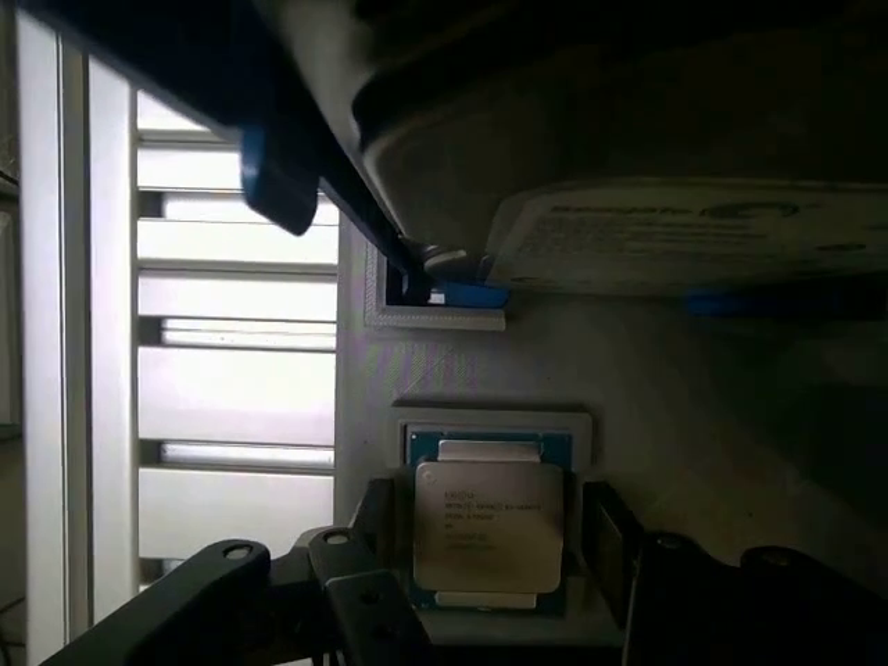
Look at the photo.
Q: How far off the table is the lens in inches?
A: 6.6 in
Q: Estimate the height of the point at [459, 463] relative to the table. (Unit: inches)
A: 0.7 in
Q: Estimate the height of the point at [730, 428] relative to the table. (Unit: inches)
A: 0.0 in
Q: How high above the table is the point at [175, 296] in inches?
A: 0.0 in
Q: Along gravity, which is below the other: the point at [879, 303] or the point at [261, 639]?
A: The point at [879, 303]
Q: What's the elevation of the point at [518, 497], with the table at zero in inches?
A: 0.7 in
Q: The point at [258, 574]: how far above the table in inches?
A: 3.0 in
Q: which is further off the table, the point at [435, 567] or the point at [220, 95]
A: The point at [220, 95]
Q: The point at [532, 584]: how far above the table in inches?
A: 0.7 in
